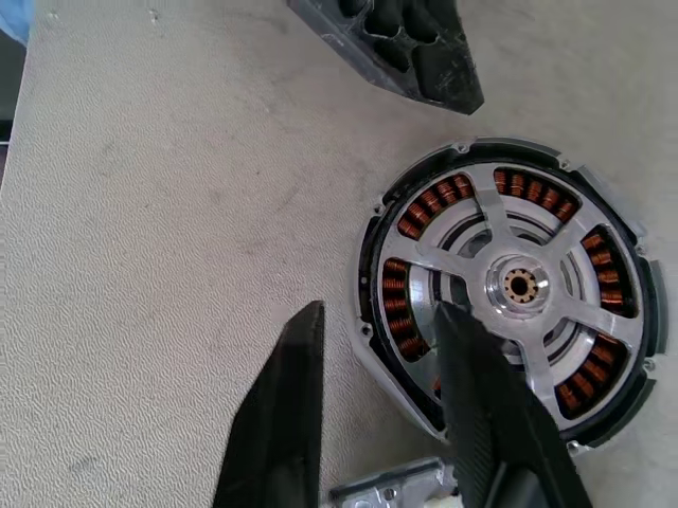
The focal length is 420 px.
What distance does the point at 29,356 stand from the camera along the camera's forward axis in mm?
124

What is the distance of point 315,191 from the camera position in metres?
0.144

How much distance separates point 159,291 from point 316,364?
0.076 m

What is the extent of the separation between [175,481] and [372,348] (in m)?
0.068

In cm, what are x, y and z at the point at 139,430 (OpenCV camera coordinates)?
(-5.7, 5.3, 12.1)

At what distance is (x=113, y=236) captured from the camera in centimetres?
13.7

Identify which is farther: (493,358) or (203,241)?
(203,241)

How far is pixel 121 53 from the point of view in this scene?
15.6 centimetres

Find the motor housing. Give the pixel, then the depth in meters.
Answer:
(373, 255), 0.121 meters

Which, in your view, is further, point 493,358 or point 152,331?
point 152,331

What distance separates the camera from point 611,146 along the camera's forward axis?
0.160 m

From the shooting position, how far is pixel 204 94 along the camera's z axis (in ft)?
0.502

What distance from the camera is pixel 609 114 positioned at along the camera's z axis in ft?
0.541

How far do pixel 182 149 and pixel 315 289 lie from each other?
69mm

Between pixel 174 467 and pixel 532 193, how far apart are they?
132 mm

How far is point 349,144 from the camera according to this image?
0.488 feet

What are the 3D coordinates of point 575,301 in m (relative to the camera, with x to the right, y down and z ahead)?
(0.066, 0.013, 0.111)

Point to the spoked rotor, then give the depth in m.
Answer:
(519, 284), 0.114 m

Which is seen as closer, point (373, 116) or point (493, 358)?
point (493, 358)
